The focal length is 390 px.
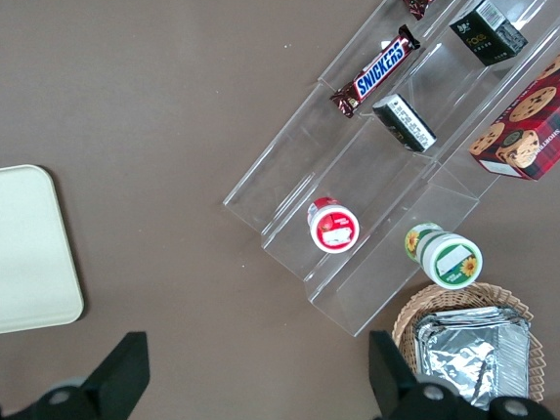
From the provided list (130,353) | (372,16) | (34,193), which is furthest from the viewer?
(34,193)

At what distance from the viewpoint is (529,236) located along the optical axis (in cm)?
63.4

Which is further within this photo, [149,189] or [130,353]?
[149,189]

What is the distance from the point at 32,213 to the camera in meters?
0.605

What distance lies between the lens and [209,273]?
24.97 inches

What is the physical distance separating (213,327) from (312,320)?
0.165m

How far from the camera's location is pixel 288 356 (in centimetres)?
66.7

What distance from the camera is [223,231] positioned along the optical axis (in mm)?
621

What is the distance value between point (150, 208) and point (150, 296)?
0.482ft

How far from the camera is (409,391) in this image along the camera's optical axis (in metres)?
0.103

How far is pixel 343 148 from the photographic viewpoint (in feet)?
1.937

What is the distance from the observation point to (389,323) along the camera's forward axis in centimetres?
67.7

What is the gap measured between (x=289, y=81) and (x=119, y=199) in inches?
12.56

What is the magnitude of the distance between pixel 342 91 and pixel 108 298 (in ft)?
1.605

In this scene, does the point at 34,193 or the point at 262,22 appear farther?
the point at 34,193

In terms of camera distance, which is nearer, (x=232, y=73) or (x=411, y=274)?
(x=411, y=274)

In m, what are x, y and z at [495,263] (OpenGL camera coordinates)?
(0.357, -0.088, -0.642)

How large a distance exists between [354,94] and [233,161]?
0.690 feet

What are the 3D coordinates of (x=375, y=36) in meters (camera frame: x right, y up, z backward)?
(0.140, 0.253, -0.560)

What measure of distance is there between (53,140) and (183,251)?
255 mm

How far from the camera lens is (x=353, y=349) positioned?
66.9 cm

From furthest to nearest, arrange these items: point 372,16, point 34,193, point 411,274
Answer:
point 34,193, point 372,16, point 411,274

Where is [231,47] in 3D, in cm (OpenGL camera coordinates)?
(-7.1, 23.8, -56.4)
